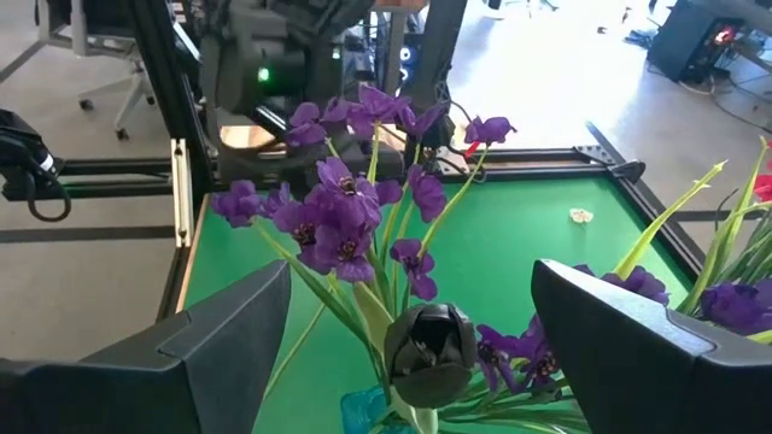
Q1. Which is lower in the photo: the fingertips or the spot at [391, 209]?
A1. the fingertips

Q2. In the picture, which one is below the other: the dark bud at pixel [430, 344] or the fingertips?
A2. the dark bud at pixel [430, 344]

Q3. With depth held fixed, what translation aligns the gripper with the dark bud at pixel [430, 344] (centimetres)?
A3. right 1 cm, then down 4 cm

